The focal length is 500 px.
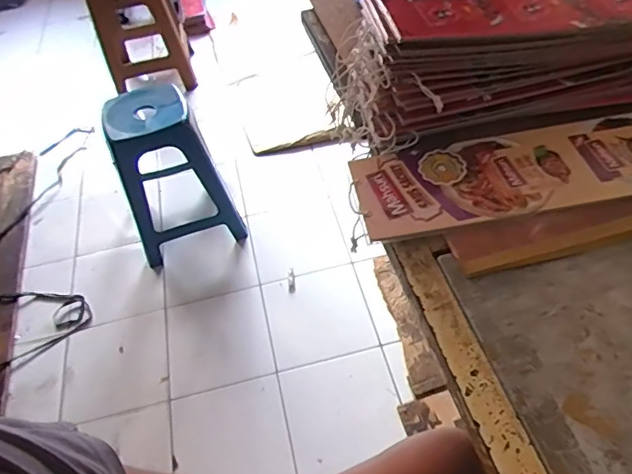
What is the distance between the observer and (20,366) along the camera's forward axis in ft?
4.974

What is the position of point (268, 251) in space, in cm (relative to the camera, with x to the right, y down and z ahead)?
(-19.6, 6.1, 206.0)

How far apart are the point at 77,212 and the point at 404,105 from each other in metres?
1.831

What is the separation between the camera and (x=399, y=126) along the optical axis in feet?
1.923

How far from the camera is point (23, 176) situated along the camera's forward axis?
2.095m

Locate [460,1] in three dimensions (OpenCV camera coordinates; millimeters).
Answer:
(170, -278, 593)

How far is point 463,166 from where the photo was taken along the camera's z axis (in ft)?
1.885

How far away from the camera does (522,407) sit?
41.1 centimetres

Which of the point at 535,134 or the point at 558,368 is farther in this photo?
the point at 535,134

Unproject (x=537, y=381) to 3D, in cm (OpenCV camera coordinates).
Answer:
(18.6, 12.2, 42.1)

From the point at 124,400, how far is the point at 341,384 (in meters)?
0.619

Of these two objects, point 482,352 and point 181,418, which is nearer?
point 482,352

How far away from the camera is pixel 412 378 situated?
1370 millimetres

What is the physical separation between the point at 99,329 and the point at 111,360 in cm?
14.4

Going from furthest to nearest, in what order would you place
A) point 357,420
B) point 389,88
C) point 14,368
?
point 14,368 > point 357,420 > point 389,88

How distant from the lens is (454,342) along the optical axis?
456mm

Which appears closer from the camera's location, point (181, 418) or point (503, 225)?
point (503, 225)

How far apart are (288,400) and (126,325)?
1.925 feet

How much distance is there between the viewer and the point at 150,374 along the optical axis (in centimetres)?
148.0

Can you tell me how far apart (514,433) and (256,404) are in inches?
43.01

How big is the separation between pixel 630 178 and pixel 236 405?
3.817 feet

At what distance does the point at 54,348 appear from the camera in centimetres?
157.2

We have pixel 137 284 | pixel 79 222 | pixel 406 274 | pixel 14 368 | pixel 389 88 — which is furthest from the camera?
pixel 79 222
